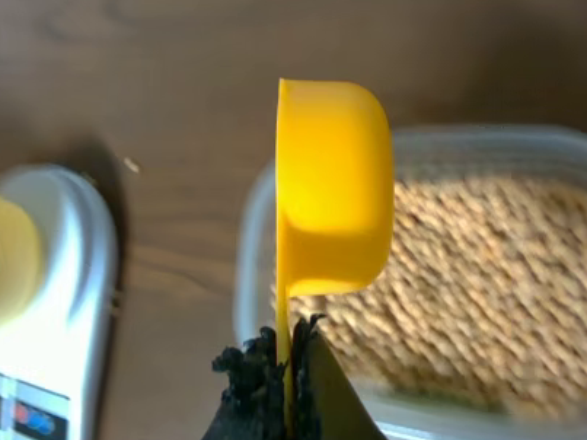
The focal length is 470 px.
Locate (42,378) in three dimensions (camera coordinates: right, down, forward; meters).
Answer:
(-0.180, 0.113, 0.333)

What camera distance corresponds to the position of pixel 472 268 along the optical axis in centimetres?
20.3

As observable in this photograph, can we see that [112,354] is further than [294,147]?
Yes

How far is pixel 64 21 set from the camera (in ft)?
1.423

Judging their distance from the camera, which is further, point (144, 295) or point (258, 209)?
point (144, 295)

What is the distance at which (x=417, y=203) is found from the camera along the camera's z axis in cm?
21.6

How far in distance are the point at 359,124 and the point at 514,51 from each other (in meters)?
0.190

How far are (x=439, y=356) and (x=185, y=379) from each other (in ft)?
0.569

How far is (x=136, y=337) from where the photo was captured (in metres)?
0.331

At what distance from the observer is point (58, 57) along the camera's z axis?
42.7cm

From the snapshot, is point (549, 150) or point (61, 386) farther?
point (61, 386)

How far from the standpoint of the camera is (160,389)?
12.36 inches

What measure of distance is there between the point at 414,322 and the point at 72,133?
33.2 centimetres

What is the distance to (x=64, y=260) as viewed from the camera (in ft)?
1.054

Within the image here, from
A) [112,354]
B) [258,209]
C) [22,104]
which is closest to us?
[258,209]

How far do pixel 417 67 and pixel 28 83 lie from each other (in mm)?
371

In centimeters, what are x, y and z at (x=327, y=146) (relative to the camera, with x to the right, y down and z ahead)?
(0.7, -1.6, 10.6)

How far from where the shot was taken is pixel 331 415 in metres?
0.065

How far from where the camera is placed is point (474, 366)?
196 millimetres

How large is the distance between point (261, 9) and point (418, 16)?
0.377ft

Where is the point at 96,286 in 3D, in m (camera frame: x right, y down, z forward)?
(-0.138, 0.046, 0.326)

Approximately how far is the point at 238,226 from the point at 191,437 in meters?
0.136

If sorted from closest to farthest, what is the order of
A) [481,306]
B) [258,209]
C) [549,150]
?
[549,150]
[481,306]
[258,209]
